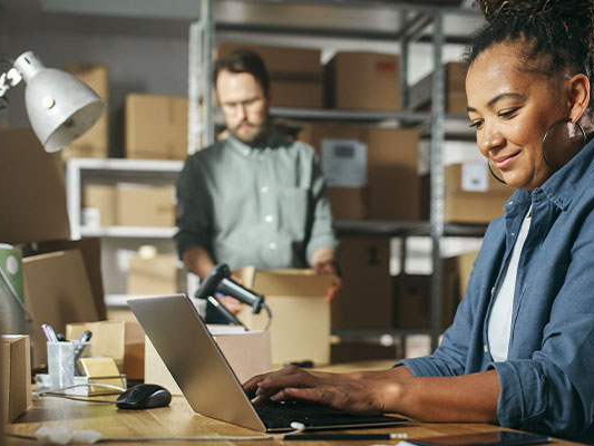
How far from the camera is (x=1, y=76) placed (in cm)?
164

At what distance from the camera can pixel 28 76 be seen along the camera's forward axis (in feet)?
5.23

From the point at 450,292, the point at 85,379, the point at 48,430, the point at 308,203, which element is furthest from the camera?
the point at 450,292

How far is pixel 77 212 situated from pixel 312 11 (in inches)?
75.0

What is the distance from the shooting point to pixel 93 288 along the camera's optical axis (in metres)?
2.25

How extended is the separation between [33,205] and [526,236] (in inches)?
50.7

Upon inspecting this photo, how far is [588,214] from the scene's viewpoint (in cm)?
109

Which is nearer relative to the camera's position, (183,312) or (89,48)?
(183,312)

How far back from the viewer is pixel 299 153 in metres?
3.06

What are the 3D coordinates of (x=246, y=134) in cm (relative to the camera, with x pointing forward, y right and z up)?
(292, -17, 30)

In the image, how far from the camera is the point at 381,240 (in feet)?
12.1

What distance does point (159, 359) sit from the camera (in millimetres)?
1456

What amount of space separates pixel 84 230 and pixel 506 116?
3906mm

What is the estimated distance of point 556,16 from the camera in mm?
1204

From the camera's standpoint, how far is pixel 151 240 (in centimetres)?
528

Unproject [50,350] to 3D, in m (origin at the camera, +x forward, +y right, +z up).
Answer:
(1.51, -0.42, -0.22)

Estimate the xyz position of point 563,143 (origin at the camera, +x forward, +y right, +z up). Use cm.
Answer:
(120, 38, 11)

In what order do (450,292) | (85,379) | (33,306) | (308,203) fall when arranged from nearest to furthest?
(85,379), (33,306), (308,203), (450,292)

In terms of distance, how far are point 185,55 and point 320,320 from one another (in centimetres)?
382

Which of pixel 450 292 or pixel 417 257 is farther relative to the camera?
pixel 417 257

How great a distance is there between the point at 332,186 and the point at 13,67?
215cm

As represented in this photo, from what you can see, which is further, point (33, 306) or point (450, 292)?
point (450, 292)

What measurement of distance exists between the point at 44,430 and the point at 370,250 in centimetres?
279
